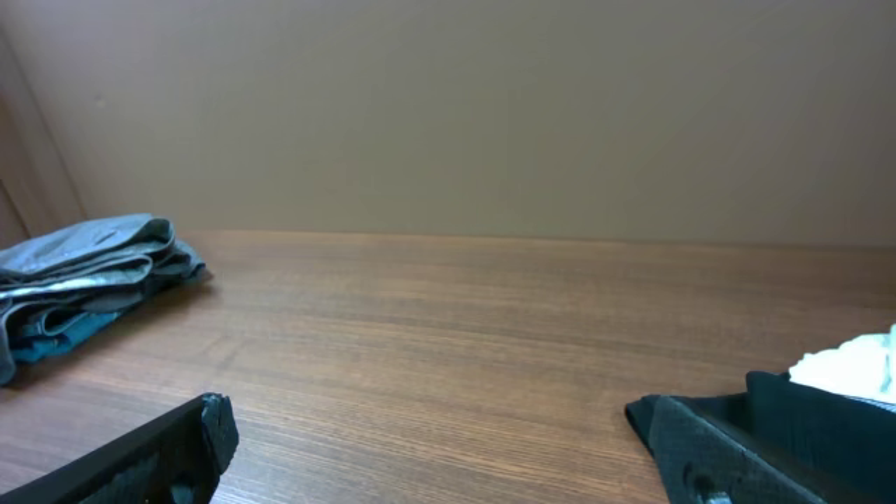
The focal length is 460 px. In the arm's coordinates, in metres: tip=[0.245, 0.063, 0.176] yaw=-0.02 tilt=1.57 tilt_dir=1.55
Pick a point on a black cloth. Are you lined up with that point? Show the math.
Black cloth: at (832, 429)
Going straight down, the gripper lands: below the picture
Offset right in the picture ≈ 0.218 m
Offset up in the picture ≈ 0.133 m
Picture right, in the arm's axes = (cos(yaw), sin(yaw)) = (cos(-0.02), sin(-0.02)) = (1.000, -0.020)
Picture up, in the arm's axes = (-sin(yaw), cos(yaw)) = (0.020, 1.000)
Move = offset right * picture right + offset up * picture up = 0.218 * (1.000, -0.020) + 0.133 * (0.020, 1.000) = (0.221, 0.129) m
Target = tip + move = (0.245, 0.063) + (0.221, 0.129) = (0.466, 0.192) m
Length of the move = sqrt(0.221^2 + 0.129^2) = 0.256 m
Lined up (within 0.02 m)? 0.256 >= 0.02, so no
